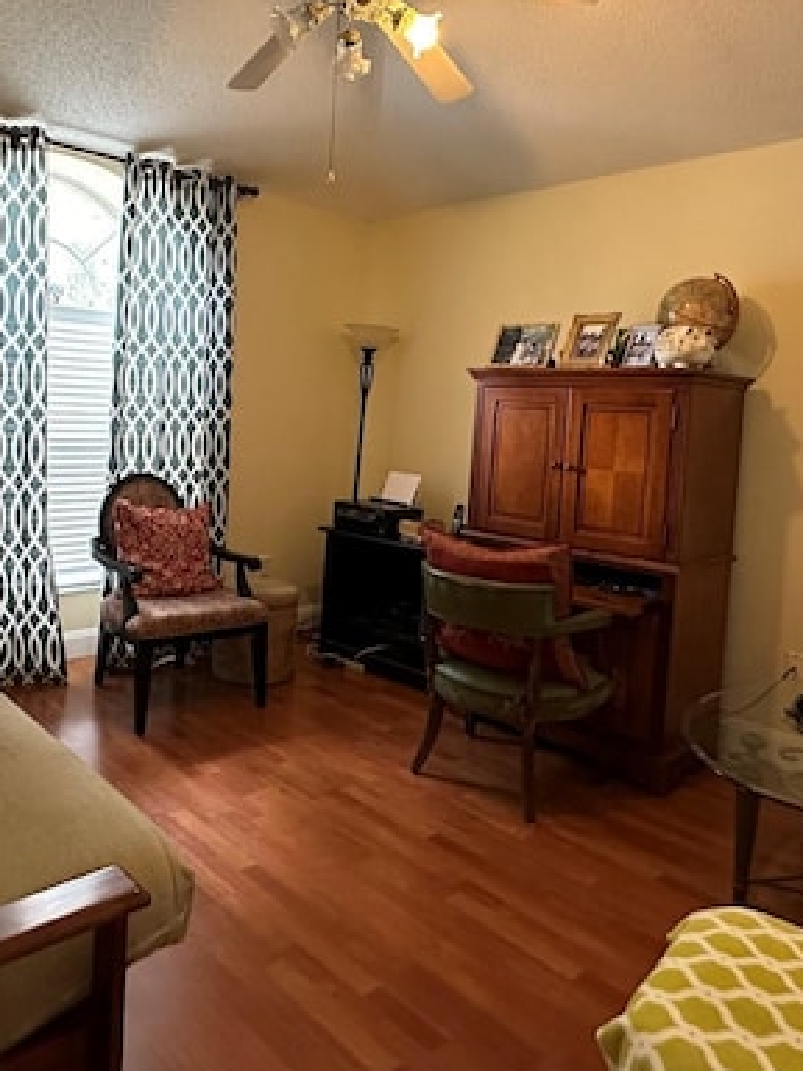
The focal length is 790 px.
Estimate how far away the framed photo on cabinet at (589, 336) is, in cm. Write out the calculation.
Edge pixels: (559, 367), (621, 315)
True span ≈ 36.8 cm
Span in pixels = √((621 - 559)² + (367 - 315)²) = 81 px
Distance from the camera = focal length · true span / span in pixels = 790 · 36.8 / 81 = 358.9 cm
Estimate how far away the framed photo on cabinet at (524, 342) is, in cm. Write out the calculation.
Edge pixels: (494, 345), (556, 345)
True span ≈ 30.7 cm
Span in pixels = 556 - 494 = 62 px
Distance from the camera = focal length · true span / span in pixels = 790 · 30.7 / 62 = 391.2 cm
